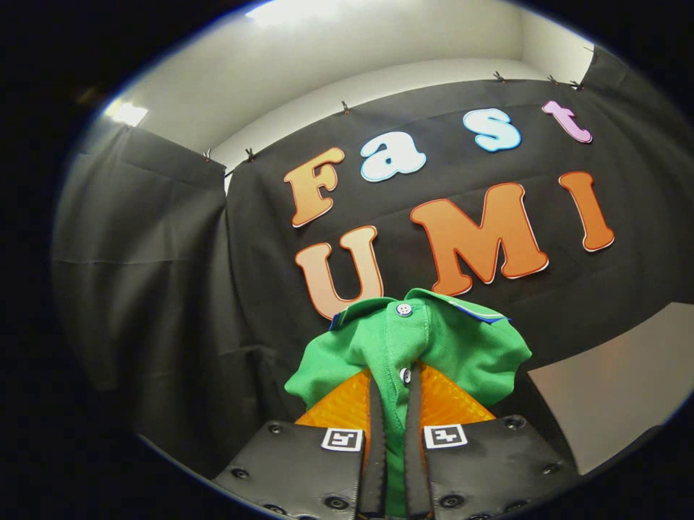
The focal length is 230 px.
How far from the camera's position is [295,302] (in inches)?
33.43

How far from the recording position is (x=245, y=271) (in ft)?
3.043

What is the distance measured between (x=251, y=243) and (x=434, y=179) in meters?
0.780

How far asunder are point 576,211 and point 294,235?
102.9 centimetres

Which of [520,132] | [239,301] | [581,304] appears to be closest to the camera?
[581,304]

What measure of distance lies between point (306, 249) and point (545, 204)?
33.26 inches

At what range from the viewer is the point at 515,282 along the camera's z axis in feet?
1.762

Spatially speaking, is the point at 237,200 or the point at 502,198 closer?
the point at 502,198

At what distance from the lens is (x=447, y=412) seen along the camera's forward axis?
7.4 cm

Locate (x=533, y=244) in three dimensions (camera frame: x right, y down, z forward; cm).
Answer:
(53.4, -5.6, 51.8)

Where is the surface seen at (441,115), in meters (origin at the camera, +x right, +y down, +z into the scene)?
(0.332, -0.663, 0.691)

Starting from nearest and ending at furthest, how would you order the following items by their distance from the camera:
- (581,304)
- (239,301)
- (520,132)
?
(581,304), (520,132), (239,301)

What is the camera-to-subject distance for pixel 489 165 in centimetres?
59.4

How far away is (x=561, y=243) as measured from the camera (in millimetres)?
476

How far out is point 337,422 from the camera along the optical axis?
0.077 meters

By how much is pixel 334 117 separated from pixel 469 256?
0.968 meters

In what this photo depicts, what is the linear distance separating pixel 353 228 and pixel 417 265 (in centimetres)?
25.9

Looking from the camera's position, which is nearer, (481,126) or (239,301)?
(481,126)

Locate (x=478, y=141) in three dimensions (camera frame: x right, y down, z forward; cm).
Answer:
(43.3, -49.0, 61.5)

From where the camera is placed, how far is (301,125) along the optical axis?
126.2cm

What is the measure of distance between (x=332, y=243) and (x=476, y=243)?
0.470 m

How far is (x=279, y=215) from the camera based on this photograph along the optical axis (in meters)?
0.951

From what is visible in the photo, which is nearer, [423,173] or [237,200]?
[423,173]
